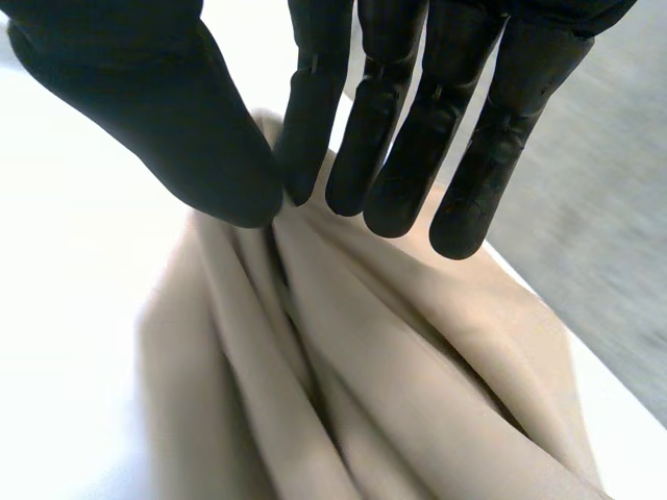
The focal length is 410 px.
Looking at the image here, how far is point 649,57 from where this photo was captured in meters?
0.531

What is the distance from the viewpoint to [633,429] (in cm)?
48.7

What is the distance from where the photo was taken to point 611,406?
50.1cm

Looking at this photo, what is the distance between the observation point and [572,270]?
0.595 m

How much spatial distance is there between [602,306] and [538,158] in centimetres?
23.5

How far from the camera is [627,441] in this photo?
0.469 m

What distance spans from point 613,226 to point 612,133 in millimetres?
128

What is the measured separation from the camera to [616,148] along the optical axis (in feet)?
1.825

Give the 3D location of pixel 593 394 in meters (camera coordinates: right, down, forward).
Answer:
(0.327, 0.184, 0.505)

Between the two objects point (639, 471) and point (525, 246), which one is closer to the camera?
point (639, 471)

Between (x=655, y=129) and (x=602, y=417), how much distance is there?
1.215 ft

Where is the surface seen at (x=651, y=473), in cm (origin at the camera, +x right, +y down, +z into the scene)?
(35.5, 25.1, 45.0)

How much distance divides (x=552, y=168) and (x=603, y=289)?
18.9 centimetres

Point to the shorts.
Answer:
[417,355]

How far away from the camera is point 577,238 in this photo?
591 mm

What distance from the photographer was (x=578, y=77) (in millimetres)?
586
